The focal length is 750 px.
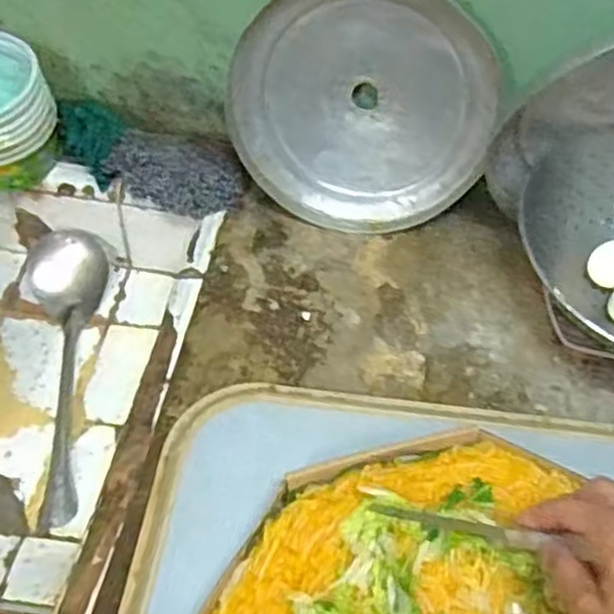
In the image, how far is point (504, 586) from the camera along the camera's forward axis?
0.488 meters

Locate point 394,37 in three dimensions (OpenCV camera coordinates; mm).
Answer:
(77, -235, 654)

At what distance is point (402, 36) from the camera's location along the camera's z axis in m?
0.652

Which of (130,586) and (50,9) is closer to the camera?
(130,586)

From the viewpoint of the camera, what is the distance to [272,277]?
70.4 cm

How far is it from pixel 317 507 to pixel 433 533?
8.3cm

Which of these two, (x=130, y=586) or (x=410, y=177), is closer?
(x=130, y=586)

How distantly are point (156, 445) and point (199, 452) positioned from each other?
42 mm

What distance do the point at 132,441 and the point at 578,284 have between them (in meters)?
0.411

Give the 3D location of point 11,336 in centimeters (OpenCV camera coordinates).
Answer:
(-29.4, 3.0, 78.7)

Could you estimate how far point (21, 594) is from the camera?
650 millimetres

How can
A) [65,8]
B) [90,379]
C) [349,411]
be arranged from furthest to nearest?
[90,379], [65,8], [349,411]

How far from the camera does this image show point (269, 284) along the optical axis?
69.9 cm

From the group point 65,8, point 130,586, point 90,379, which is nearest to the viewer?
point 130,586

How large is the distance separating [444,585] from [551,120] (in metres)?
0.396

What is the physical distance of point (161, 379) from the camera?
2.127 ft

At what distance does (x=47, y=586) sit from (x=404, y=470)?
1.080 feet

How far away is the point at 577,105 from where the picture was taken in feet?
2.051

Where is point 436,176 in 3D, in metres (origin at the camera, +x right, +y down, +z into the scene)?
(0.126, -0.126, 0.716)

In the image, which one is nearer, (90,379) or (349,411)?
(349,411)

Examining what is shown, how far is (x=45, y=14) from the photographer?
69.9cm

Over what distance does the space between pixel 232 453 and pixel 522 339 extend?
0.277m

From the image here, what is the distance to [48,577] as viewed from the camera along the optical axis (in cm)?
65.8
